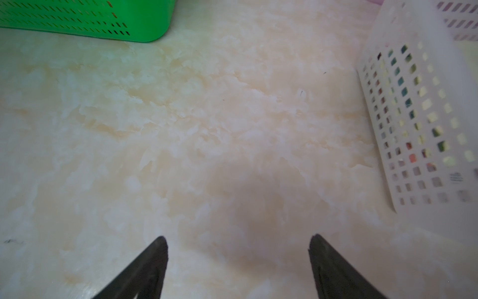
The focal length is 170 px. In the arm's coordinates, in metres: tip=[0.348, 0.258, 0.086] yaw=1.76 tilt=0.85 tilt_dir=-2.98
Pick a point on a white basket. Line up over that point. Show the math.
White basket: at (419, 83)
Spot straight below the gripper: (233, 235)
Offset right in the picture ~ 0.147 m
Offset up in the picture ~ 0.107 m
Picture right, in the arm's axes = (cos(yaw), sin(yaw)) = (cos(1.76), sin(1.76)) = (-0.188, 0.982)
Picture up, in the arm's axes = (-sin(yaw), cos(yaw)) = (-0.982, -0.188)
Move = offset right * picture right + offset up * picture up = 0.147 * (-0.188, 0.982) + 0.107 * (-0.982, -0.188) = (-0.133, 0.124) m
Goal = tip + move = (0.348, 0.258) + (-0.133, 0.124) = (0.215, 0.382) m
Distance to move = sqrt((-0.133)**2 + 0.124**2) = 0.182 m
Lined up already (within 0.02 m)? 0.182 >= 0.02, so no
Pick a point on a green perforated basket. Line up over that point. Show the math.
Green perforated basket: at (127, 20)
Spot straight below the gripper: (233, 235)
Offset right in the picture ~ -0.121 m
Offset up in the picture ~ 0.207 m
Picture right, in the arm's axes = (cos(yaw), sin(yaw)) = (cos(1.76), sin(1.76)) = (-0.188, 0.982)
Picture up, in the arm's axes = (-sin(yaw), cos(yaw)) = (-0.982, -0.188)
Move = offset right * picture right + offset up * picture up = -0.121 * (-0.188, 0.982) + 0.207 * (-0.982, -0.188) = (-0.181, -0.158) m
Goal = tip + move = (0.348, 0.258) + (-0.181, -0.158) = (0.167, 0.100) m
Distance to move = sqrt((-0.181)**2 + (-0.158)**2) = 0.240 m
Lined up already (within 0.02 m)? 0.240 >= 0.02, so no
